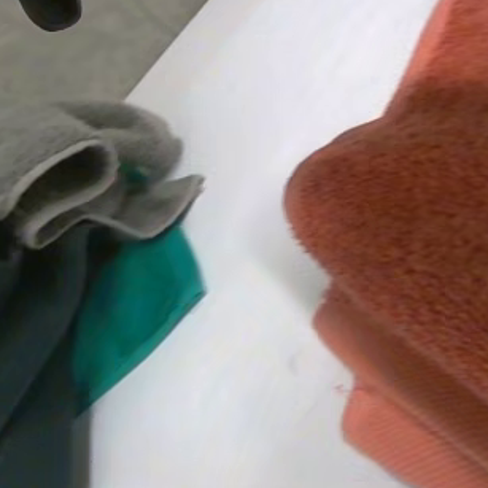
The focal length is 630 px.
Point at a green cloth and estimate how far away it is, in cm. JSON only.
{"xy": [150, 286], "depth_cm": 35.7}
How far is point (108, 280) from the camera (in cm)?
36.3
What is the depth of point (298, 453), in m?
0.23
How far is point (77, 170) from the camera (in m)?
0.34
